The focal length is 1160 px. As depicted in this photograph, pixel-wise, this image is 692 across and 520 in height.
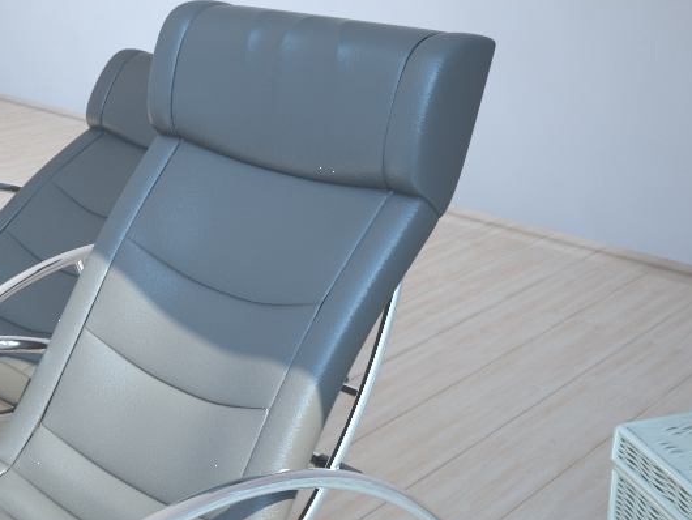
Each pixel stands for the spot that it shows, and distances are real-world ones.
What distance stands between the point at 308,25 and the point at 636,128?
2487 millimetres

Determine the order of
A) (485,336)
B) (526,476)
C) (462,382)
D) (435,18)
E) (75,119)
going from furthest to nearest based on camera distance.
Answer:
(75,119) → (435,18) → (485,336) → (462,382) → (526,476)

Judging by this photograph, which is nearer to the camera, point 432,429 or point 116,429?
point 116,429

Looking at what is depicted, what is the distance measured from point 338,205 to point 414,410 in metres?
1.38

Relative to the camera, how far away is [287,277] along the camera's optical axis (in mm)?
2099

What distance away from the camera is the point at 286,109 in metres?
2.18

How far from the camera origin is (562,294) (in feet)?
13.8

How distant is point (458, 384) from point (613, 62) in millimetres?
1540

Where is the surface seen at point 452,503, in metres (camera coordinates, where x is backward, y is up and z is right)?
(-2.93, -0.60, 0.26)

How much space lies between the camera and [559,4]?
4.44 meters

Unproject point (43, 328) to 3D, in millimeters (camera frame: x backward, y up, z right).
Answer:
(-2948, -175, -773)

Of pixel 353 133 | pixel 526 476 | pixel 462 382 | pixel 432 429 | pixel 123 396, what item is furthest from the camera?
pixel 462 382

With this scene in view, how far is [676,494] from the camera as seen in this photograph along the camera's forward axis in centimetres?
210

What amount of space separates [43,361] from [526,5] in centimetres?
285

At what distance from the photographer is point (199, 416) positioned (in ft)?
6.92

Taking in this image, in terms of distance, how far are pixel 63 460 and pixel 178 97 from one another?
0.75m

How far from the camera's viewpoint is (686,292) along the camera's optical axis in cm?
424

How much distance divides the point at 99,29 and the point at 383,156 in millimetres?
4666

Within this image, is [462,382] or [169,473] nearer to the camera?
[169,473]

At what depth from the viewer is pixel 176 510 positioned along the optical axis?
5.48 ft

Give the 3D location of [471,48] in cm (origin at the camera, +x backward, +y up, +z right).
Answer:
(-200, 37, 22)

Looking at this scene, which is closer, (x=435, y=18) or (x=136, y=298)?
(x=136, y=298)

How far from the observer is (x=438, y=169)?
2011 mm
